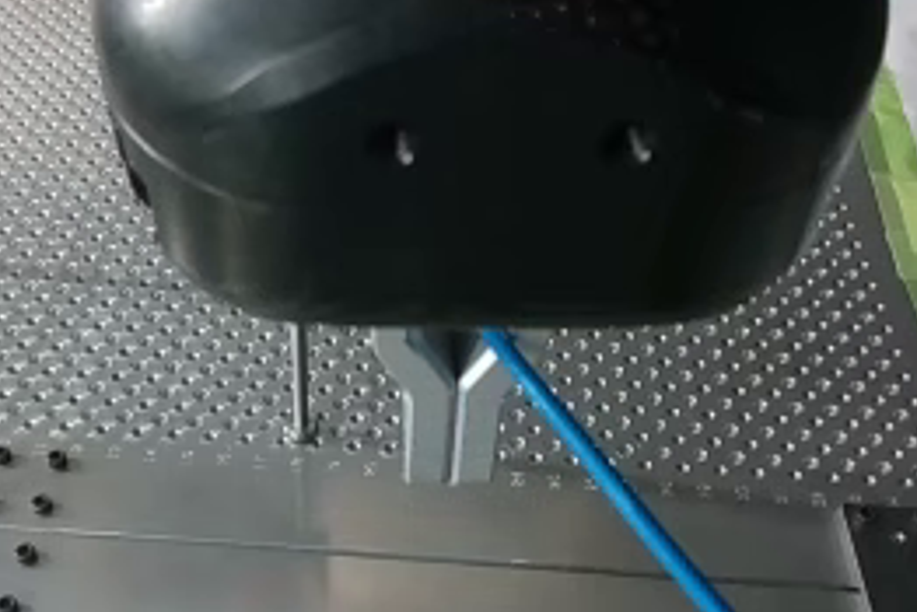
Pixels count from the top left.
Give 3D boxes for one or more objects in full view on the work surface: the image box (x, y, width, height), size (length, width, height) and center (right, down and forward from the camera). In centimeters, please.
1. metal post: [287, 322, 28, 122], [1.6, 1.3, 7.2], [-8.5, 4.5, 56.9] cm

